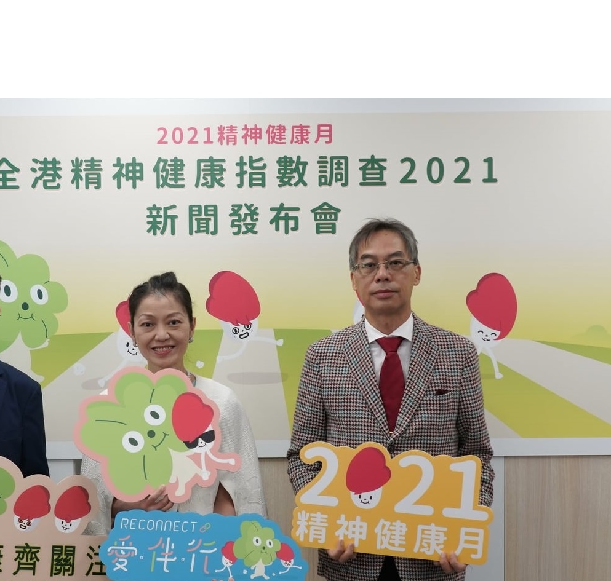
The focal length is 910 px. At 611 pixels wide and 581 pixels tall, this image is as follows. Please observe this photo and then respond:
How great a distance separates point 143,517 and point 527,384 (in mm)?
1569

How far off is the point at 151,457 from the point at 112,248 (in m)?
0.86

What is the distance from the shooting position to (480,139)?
360cm

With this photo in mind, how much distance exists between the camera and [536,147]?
3.63 meters

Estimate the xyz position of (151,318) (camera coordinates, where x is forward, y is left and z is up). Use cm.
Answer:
(316, 54, -10)

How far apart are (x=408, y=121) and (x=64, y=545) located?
2.04m

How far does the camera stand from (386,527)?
3129 mm

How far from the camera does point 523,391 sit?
11.7 ft

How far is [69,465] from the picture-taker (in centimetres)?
345

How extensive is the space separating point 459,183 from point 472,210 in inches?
4.6

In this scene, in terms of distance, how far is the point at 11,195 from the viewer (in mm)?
3437

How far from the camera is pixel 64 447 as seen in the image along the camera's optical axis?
3436 mm

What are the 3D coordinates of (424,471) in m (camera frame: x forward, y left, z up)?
(3.15, -0.41, -0.63)

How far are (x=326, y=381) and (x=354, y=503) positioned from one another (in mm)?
447

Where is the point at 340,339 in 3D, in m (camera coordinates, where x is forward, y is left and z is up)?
(3.33, -0.13, -0.18)

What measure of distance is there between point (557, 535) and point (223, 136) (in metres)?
2.03

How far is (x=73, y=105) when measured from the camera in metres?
3.47

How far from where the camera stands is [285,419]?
138 inches
